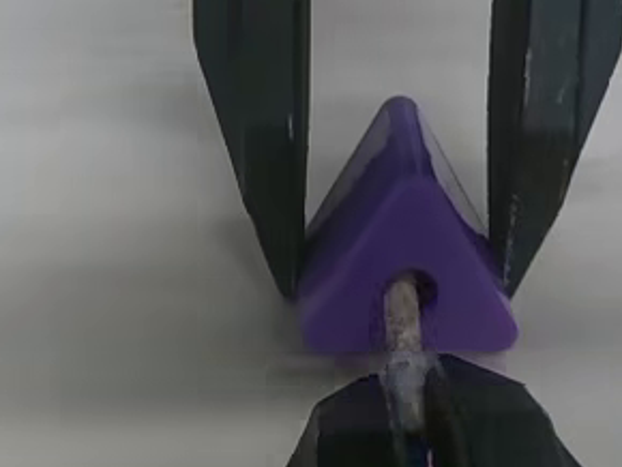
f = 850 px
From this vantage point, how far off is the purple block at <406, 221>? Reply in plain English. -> About 110 millimetres.
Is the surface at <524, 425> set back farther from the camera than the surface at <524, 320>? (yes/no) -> no
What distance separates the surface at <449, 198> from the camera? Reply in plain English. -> I'd say 111 millimetres.
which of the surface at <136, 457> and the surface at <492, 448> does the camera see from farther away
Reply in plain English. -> That would be the surface at <136, 457>.
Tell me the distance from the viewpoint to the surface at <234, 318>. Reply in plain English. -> Approximately 132 millimetres.
